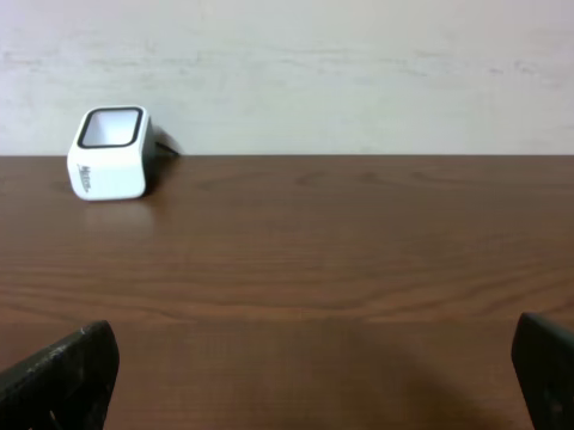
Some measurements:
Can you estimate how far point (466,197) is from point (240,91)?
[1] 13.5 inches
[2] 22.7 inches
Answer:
[1] 13.5 inches
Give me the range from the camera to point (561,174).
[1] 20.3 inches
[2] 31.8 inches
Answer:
[1] 20.3 inches
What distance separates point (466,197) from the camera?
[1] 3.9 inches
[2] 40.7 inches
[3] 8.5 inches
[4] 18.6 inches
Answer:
[4] 18.6 inches
